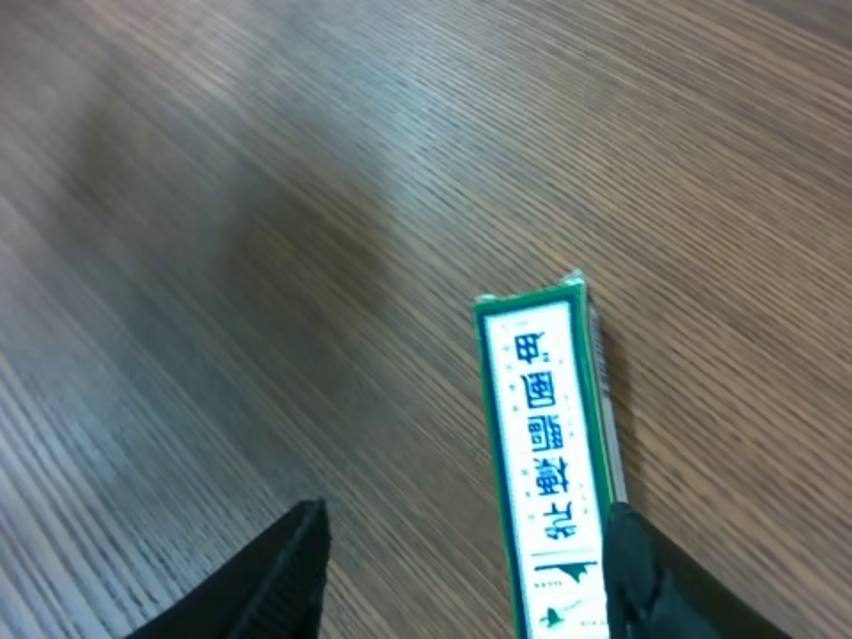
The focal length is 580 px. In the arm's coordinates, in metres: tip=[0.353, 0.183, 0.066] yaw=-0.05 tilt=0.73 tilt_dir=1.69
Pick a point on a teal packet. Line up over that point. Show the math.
Teal packet: at (551, 425)
Spot straight below the gripper: (498, 514)
Error right in the image ≈ 0.014 m
Error up in the image ≈ 0.022 m
Image right, in the arm's axes = (cos(yaw), sin(yaw)) = (cos(-0.05), sin(-0.05)) = (0.999, -0.050)
Image up, in the arm's axes = (-sin(yaw), cos(yaw)) = (0.050, 0.999)
Move = error right × image right + error up × image up = 0.014 × (0.999, -0.050) + 0.022 × (0.050, 0.999) = (0.015, 0.021) m
New position = tip + move = (0.353, 0.183) + (0.015, 0.021) = (0.368, 0.204) m
Distance to move = √(0.015² + 0.021²) = 0.026 m
Lined up before moving (within 0.02 m)? 0.026 ≥ 0.02, so no
